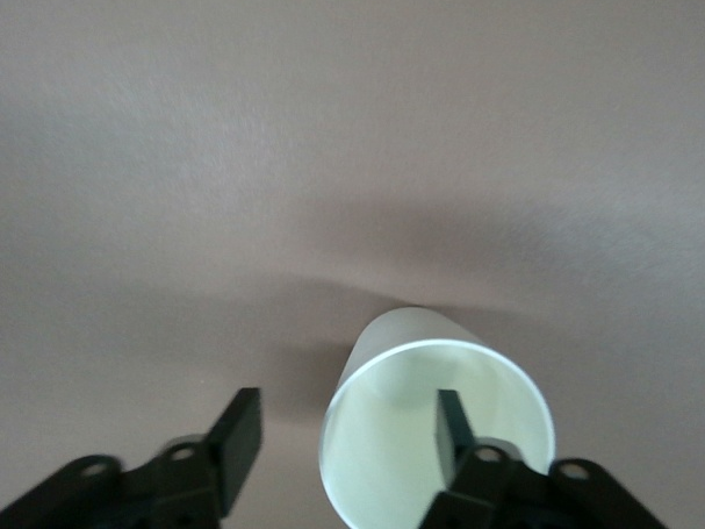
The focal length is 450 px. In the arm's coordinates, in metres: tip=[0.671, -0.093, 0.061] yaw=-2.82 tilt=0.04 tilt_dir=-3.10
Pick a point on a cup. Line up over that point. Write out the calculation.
Cup: pixel (380, 471)
Spot straight below the gripper: (347, 411)
Error right in the image: about 0.012 m
Error up in the image: about -0.029 m
Image right, in the arm's axes = (cos(yaw), sin(yaw)) = (cos(-2.82), sin(-2.82)) = (-0.949, -0.316)
Image up, in the arm's axes = (-sin(yaw), cos(yaw)) = (0.316, -0.949)
Move = error right * image right + error up * image up = 0.012 * (-0.949, -0.316) + (-0.029) * (0.316, -0.949) = (-0.021, 0.024) m
Target = tip + move = (0.671, -0.093) + (-0.021, 0.024) = (0.650, -0.069) m
Length of the move = sqrt((-0.021)^2 + 0.024^2) = 0.032 m
Lined up already (within 0.02 m)? 0.032 >= 0.02, so no
